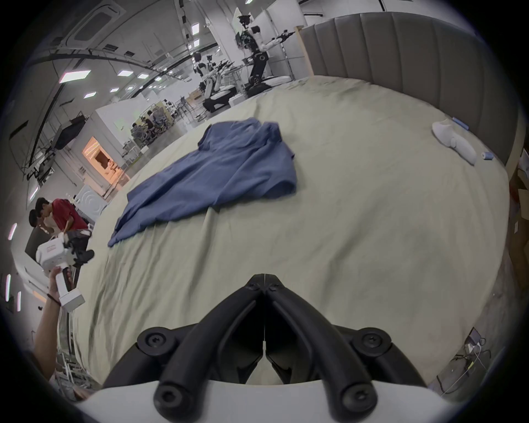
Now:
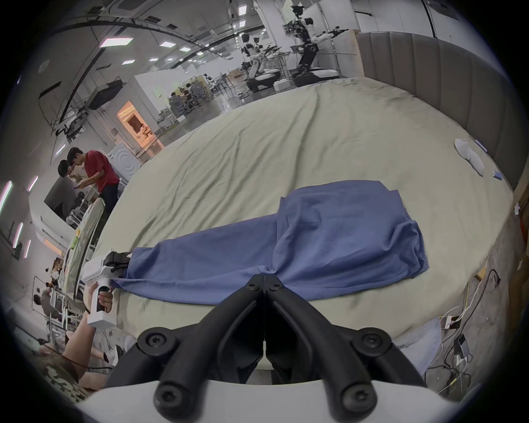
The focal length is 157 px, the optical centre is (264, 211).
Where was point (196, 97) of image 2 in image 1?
[158, 124]
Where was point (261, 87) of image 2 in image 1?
[218, 106]
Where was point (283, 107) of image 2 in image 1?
hidden
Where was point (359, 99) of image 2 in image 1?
[305, 99]
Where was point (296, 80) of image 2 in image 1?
[248, 93]
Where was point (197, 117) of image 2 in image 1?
[159, 145]
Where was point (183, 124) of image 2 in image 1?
[148, 155]
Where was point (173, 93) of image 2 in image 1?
[135, 124]
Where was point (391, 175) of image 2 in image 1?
[349, 210]
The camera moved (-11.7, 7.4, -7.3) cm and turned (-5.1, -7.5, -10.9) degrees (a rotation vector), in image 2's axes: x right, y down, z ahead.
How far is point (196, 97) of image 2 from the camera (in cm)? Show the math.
In image 1: (158, 124)
Lens distortion: too large to triangulate
Depth ≈ 493.6 cm
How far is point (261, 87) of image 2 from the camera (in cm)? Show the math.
In image 1: (218, 106)
Lens distortion: too large to triangulate
Depth ≈ 295.8 cm
